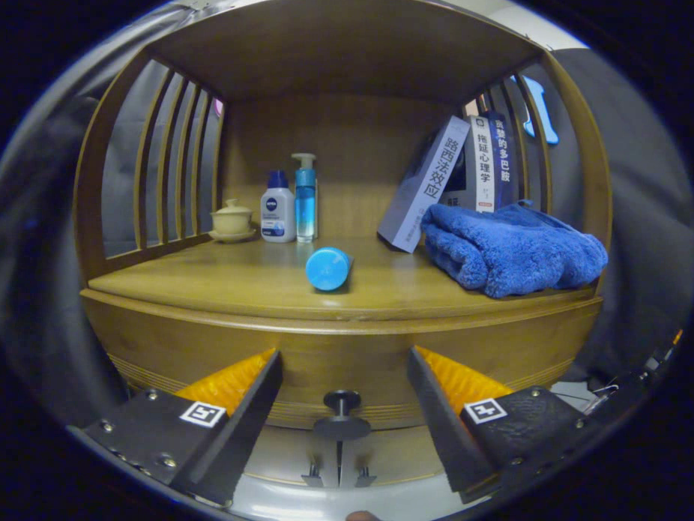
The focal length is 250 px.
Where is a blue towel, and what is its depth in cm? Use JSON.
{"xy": [510, 252], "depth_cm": 15.1}
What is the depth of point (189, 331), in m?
0.142
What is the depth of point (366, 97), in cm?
42.1
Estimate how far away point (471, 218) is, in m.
0.205
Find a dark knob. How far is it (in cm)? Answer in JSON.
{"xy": [343, 428], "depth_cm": 11.3}
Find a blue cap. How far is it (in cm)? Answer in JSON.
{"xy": [330, 263], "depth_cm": 17.4}
